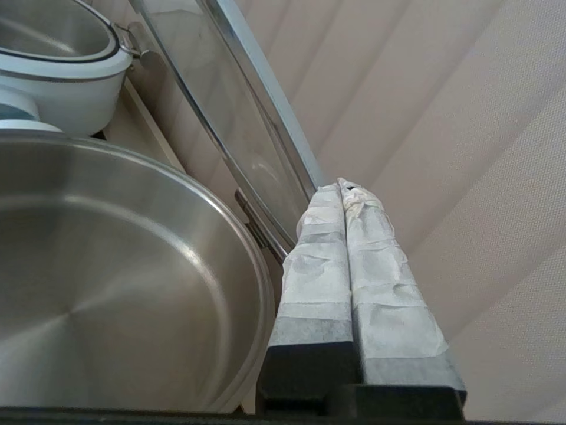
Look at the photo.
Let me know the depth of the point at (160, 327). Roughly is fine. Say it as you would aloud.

Thirty-eight centimetres.

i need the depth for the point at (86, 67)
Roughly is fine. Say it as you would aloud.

Forty-nine centimetres.

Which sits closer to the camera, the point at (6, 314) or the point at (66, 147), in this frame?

The point at (6, 314).

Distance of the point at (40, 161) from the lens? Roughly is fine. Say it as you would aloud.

Thirty-nine centimetres.

